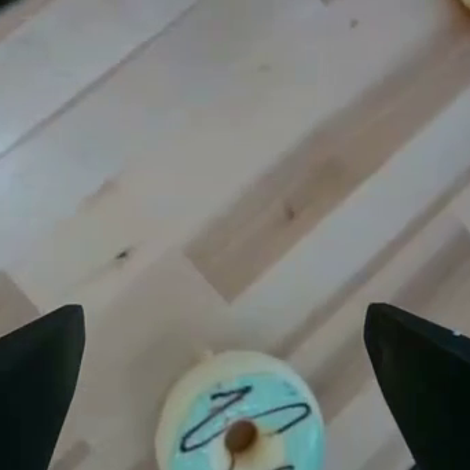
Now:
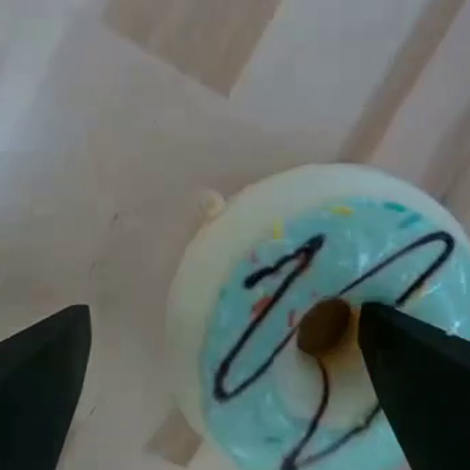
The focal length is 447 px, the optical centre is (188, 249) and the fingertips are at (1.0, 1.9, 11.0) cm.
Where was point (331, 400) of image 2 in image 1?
out of view
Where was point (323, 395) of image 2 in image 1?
[229, 468]
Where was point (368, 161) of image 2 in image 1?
[289, 354]
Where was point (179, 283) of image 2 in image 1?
[177, 385]
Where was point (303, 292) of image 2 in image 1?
[235, 410]
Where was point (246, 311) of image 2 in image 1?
[206, 410]
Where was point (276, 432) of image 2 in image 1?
out of view
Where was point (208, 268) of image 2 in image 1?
[196, 383]
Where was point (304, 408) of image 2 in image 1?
out of view
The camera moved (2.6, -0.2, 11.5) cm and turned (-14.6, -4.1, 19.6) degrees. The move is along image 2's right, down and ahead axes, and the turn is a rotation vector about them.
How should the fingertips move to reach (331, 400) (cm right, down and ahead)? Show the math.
Same point in image 1: out of view, so can't triangulate
Estimated depth ≈ 10.9 cm
Right of the camera = (x - centre x) · depth / focal length = (331 - 188) · 10.9 / 447 = 3.5 cm
Down from the camera = (y - centre y) · depth / focal length = (400 - 249) · 10.9 / 447 = 3.7 cm
From the fingertips = (right, down, depth) - fingertips = (3.5, 3.7, 10.9) - (1.0, 1.9, 11.0) = (2.5, 1.8, -0.1) cm
Is that point where the fingertips would close? maybe
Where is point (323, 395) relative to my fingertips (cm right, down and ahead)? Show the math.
Same point in image 1: (229, 468)
Lens distortion: small
Without the rotation = (229, 468) rotated by (14.6, 4.1, -19.6) degrees = (305, 315)
Parallax in y = 315 - 395 = -80 px
Pixels from centre = 315 - 249 = 66 px
Depth = (focal length · move down - pixels from centre · move ahead) / parallax = (447 · (-0.2) - 66 · 11.5) / (-80) = (-89.4 - 759) / (-80) = -848.4 / (-80) = 10.6 cm
Right of the camera = (x - centre x) · depth / focal length = (323 - 188) · 10.6 / 447 = 3.2 cm
Down from the camera = (y - centre y) · depth / focal length = (395 - 249) · 10.6 / 447 = 3.5 cm
From the fingertips = (right, down, depth) - fingertips = (3.2, 3.5, 10.6) - (1.0, 1.9, 11.0) = (2.2, 1.6, -0.4) cm
Is that point where the fingertips would close? maybe
